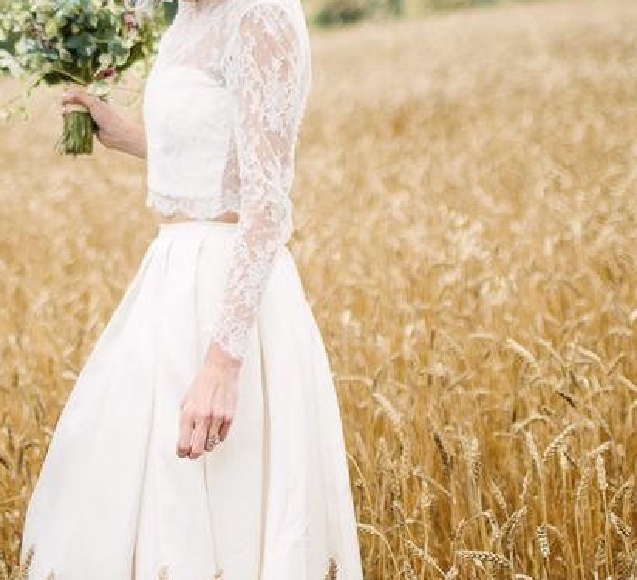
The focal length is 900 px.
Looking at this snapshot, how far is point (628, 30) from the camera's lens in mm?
21103

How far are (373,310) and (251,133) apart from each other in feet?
7.84

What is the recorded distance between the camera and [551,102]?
11671mm

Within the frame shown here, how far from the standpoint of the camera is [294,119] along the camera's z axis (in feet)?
7.10

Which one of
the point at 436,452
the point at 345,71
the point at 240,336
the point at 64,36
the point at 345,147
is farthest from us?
the point at 345,71

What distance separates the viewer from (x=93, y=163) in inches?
428

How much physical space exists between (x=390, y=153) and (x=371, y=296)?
508 cm

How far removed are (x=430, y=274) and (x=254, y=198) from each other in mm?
2824

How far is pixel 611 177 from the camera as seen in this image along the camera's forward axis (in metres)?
7.22

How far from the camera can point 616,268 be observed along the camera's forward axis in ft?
14.9

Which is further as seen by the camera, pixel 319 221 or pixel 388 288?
pixel 319 221

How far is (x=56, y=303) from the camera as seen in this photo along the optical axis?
185 inches

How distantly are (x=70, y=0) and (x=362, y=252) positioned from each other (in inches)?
120

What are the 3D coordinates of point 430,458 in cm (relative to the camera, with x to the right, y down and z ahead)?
(40, 60, 326)

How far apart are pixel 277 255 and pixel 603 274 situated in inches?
113

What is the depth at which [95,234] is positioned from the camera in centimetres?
668

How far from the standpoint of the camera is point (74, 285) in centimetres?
528

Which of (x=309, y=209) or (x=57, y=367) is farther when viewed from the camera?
(x=309, y=209)

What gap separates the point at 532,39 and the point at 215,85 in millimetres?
20239

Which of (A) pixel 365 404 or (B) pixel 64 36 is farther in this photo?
(A) pixel 365 404

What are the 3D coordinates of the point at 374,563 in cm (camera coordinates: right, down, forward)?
(18, 87, 287)

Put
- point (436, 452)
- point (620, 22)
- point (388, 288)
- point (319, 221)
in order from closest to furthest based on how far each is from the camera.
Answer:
point (436, 452) → point (388, 288) → point (319, 221) → point (620, 22)

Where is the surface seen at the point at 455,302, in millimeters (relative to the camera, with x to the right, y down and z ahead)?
(627, 58, 4259)
